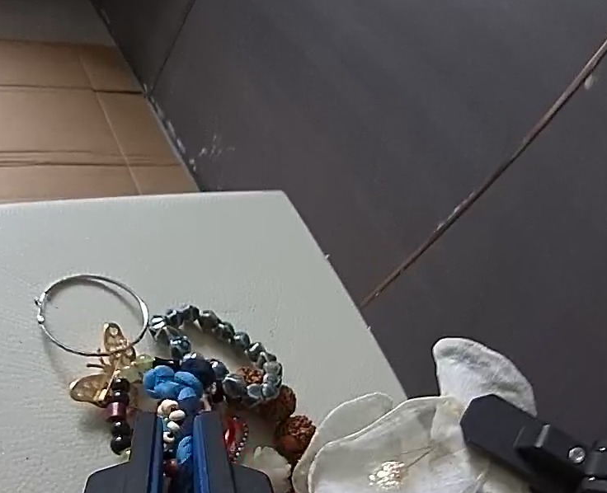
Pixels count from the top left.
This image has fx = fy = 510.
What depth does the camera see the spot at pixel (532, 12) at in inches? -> About 20.9 inches
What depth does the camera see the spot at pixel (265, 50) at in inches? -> About 33.8 inches
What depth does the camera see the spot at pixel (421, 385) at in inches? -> About 26.8 inches
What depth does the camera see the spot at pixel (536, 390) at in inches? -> About 22.0 inches
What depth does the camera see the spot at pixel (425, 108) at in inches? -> About 25.8 inches
